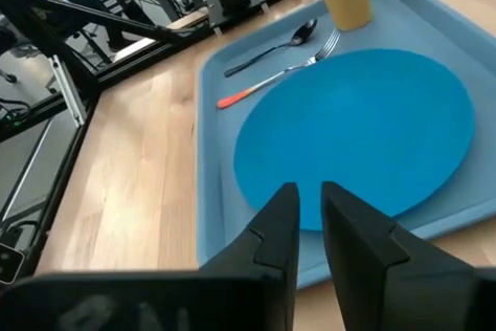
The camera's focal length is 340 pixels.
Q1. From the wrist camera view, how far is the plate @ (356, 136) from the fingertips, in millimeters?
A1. 260 millimeters.

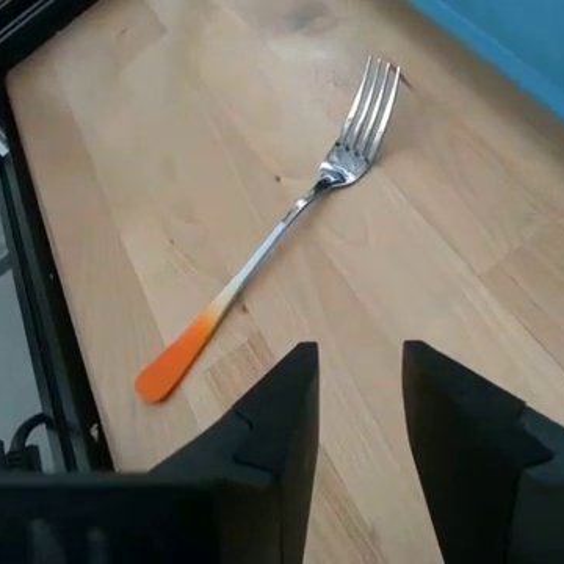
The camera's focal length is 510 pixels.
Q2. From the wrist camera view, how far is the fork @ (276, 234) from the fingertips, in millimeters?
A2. 160 millimeters.

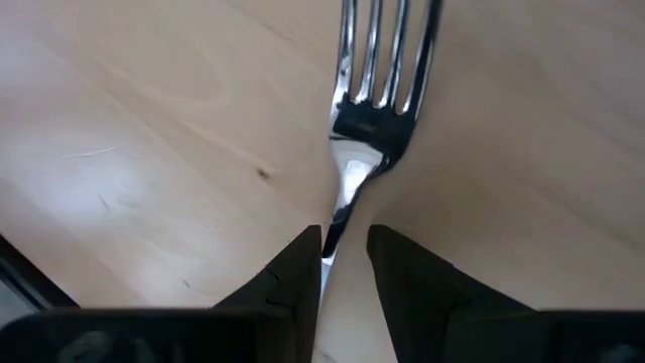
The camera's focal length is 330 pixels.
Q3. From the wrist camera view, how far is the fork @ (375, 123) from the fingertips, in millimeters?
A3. 41 millimeters.

